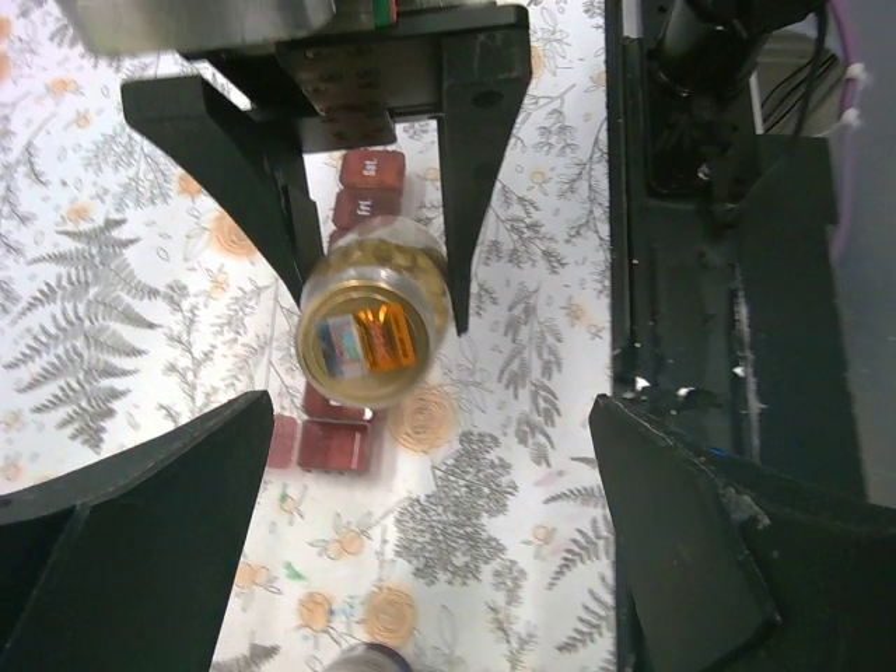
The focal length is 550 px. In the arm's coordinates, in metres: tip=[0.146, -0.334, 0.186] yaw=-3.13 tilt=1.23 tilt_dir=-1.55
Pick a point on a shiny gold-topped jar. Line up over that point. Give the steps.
Shiny gold-topped jar: at (374, 321)
Spot straight below the gripper: (450, 477)
Gap right in the picture ≈ -0.015 m
Gap up in the picture ≈ 0.022 m
Picture right, in the arm's axes = (cos(yaw), sin(yaw)) = (cos(-3.13), sin(-3.13)) = (-1.000, -0.012)
Picture up, in the arm's axes = (-sin(yaw), cos(yaw)) = (0.012, -1.000)
Move = gap right × picture right + gap up × picture up = -0.015 × (-1.000, -0.012) + 0.022 × (0.012, -1.000) = (0.015, -0.022) m
Target = tip + move = (0.146, -0.334) + (0.015, -0.022) = (0.161, -0.356) m
Length of the move = √(0.015² + (-0.022)²) = 0.027 m
Lined up to begin with (within 0.02 m)? 0.027 ≥ 0.02, so no
